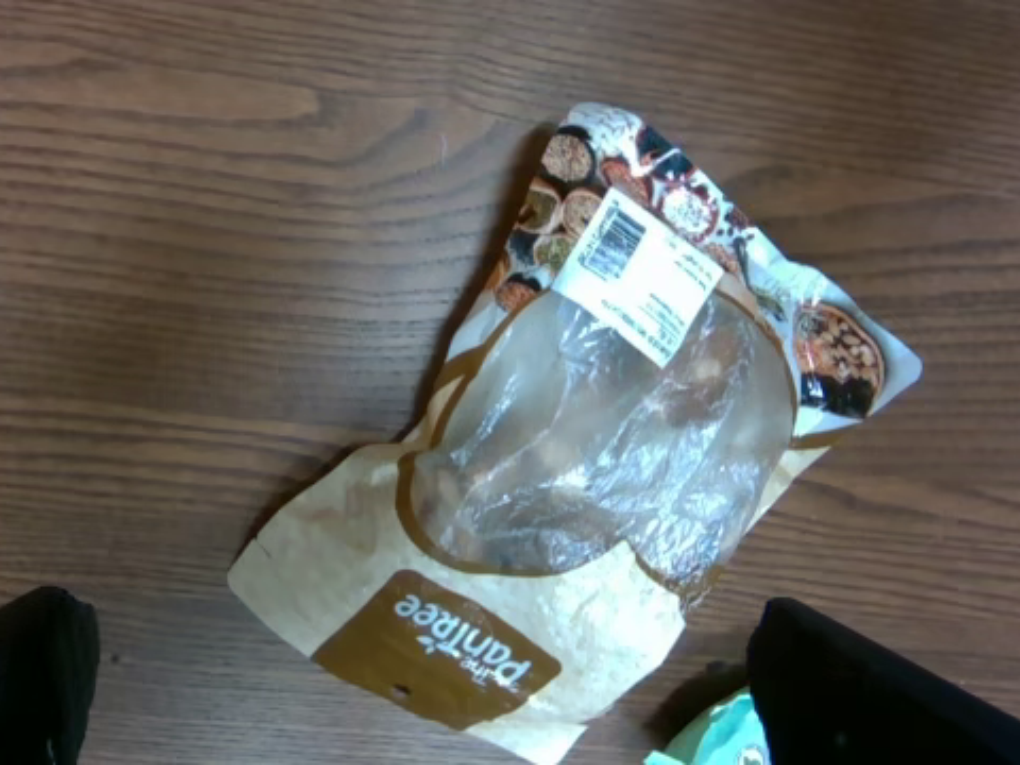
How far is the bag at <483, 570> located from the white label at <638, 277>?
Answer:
About 10.5cm, straight-line.
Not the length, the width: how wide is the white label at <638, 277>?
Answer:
Something like 4.4cm.
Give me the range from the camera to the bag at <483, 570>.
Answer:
Depth: 22.2cm.
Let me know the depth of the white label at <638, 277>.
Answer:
Its depth is about 21.6cm.
